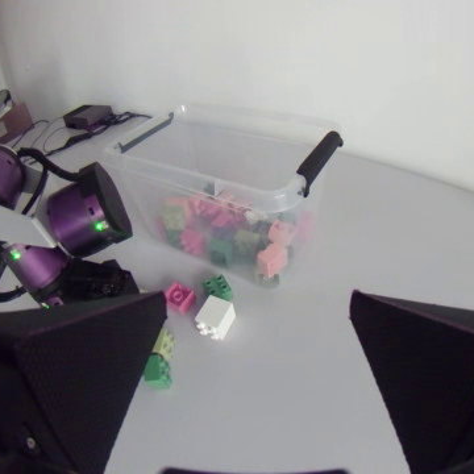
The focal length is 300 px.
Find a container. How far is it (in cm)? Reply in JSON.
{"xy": [216, 166], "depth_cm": 50.7}
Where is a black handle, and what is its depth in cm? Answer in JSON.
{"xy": [310, 169], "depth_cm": 28.1}
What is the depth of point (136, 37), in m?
0.76
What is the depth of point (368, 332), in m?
0.09
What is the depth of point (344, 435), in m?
0.24
